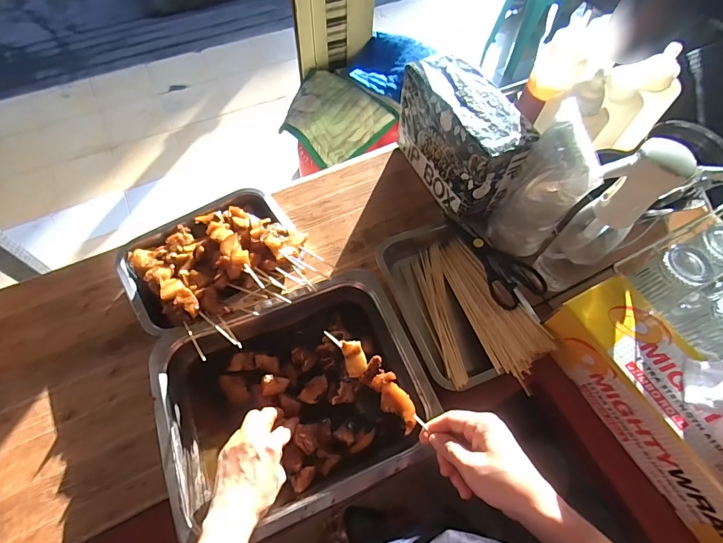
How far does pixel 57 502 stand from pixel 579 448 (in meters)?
0.684

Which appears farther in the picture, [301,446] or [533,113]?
[533,113]

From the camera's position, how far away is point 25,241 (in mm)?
1734

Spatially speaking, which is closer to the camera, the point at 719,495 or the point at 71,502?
the point at 719,495

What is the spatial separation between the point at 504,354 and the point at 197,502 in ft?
1.417

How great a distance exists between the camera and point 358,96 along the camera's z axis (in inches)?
52.55

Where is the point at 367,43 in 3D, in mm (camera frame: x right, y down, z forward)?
(22, -884, 1517)

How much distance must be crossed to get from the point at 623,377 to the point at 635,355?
3.3 cm

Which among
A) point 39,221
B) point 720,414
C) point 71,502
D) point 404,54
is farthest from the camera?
point 39,221

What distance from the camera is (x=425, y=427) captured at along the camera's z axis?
0.426m

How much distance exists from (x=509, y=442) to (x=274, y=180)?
1771mm

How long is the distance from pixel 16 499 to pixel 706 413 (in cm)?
82.5

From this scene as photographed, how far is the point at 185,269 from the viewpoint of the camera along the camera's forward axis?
1.916 ft

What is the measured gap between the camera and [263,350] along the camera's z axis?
0.569 m

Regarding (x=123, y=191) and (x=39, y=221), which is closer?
(x=39, y=221)

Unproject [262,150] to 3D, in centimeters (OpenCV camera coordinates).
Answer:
(-52.9, -64.5, 208.9)

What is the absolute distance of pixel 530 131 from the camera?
602 millimetres

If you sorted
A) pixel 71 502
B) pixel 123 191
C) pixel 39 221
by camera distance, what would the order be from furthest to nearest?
pixel 123 191
pixel 39 221
pixel 71 502

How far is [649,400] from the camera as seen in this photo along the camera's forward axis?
462 mm

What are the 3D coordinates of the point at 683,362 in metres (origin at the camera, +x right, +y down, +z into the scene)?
(0.399, 0.113, 0.484)

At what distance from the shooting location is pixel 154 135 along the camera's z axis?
224.1cm

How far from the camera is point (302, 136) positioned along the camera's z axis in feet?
4.350

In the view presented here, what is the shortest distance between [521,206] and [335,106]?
922 millimetres
